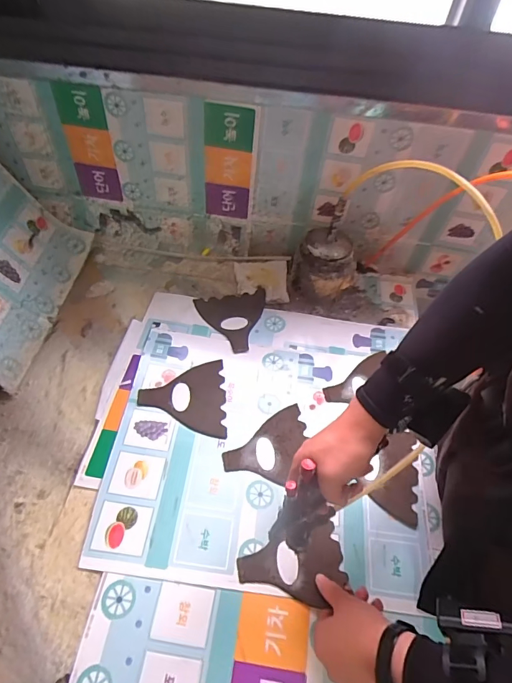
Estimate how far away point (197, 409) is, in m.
0.637
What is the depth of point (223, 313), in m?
0.744
